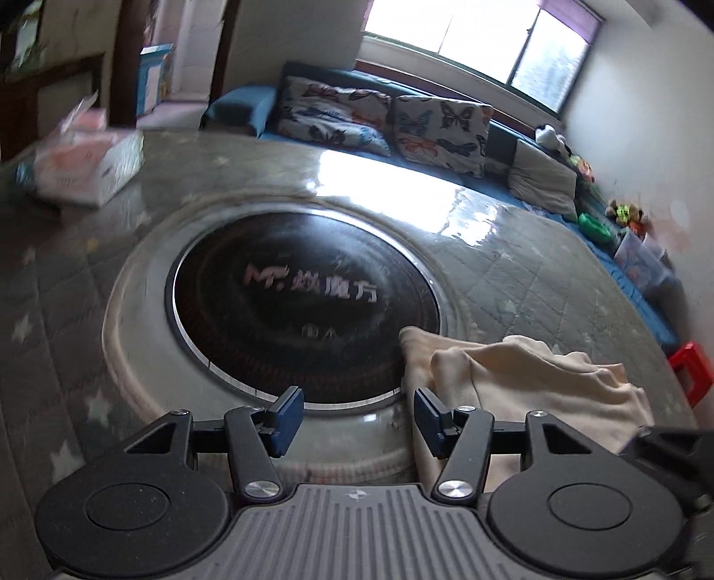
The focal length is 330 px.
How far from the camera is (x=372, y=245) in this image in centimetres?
32.8

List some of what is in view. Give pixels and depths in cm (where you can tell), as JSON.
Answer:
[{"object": "quilted tabletop", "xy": [513, 276], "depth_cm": 37.3}, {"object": "tissue box", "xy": [85, 165]}, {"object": "round dark inset plate", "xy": [303, 303], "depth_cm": 24.4}]

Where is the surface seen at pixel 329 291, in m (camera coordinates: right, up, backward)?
(-0.022, 0.019, -0.262)

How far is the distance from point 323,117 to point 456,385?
5.274 feet

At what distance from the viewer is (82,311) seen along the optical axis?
0.17 meters

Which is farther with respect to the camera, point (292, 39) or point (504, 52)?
point (504, 52)

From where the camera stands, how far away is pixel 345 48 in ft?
4.70

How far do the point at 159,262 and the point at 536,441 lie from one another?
26.6 cm

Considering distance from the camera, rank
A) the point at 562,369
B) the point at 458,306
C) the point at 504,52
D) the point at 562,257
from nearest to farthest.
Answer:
the point at 562,369, the point at 458,306, the point at 562,257, the point at 504,52

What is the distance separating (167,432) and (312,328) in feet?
0.50

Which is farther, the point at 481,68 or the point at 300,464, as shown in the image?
the point at 481,68

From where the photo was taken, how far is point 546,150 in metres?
1.85

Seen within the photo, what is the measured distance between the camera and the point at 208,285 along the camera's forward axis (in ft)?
0.75

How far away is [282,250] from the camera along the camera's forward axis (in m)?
0.28

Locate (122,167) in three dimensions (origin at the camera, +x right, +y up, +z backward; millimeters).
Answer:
(-240, 149, -249)

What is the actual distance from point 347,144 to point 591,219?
167.7 centimetres

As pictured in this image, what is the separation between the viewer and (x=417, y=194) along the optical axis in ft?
1.50

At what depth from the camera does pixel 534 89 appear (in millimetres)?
2093
